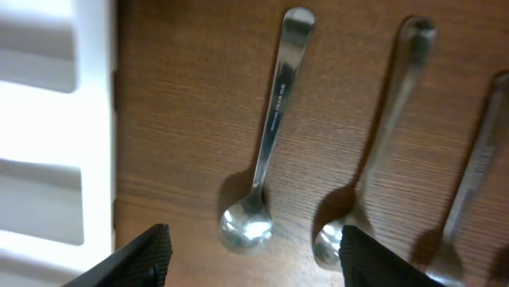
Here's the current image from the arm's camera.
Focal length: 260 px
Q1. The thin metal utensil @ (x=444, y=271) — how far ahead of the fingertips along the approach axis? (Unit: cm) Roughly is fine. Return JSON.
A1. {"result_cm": 6}

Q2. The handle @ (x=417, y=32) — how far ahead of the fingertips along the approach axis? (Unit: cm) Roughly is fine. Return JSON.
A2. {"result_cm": 10}

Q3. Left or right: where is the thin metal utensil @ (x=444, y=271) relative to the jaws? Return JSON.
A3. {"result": "right"}

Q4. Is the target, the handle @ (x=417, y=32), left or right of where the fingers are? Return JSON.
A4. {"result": "right"}

